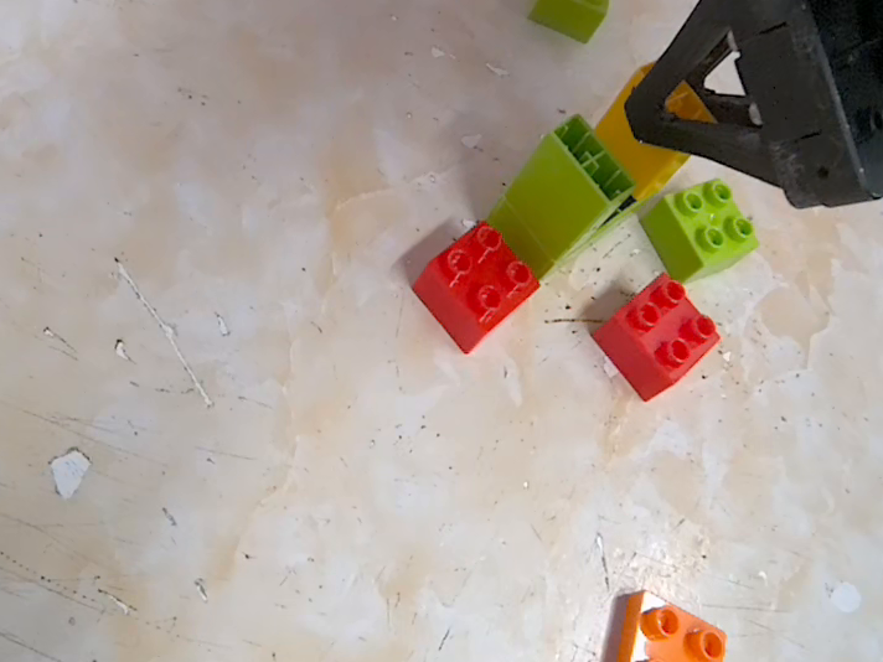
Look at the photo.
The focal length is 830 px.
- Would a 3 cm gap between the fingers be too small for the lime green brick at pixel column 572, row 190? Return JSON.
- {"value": true}
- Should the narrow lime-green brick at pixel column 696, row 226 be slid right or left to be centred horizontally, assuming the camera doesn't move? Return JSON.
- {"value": "left"}
